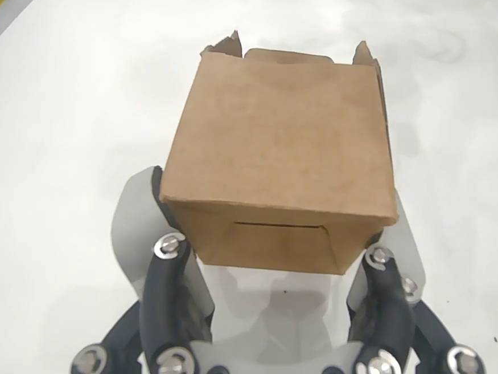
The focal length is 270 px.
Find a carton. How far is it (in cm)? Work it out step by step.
Location: (276, 175)
Edge pixels: (172, 144), (391, 161)
Size in the image = sqrt((391 - 172)^2 + (161 - 144)^2) = 220 px
Actual size ≈ 7.9 cm
Distance = focal length * actual size / size in the image = 270 * 7.9 / 220 = 9.7 cm
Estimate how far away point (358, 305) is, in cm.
8.7
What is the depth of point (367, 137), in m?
0.10
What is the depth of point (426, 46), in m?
0.28
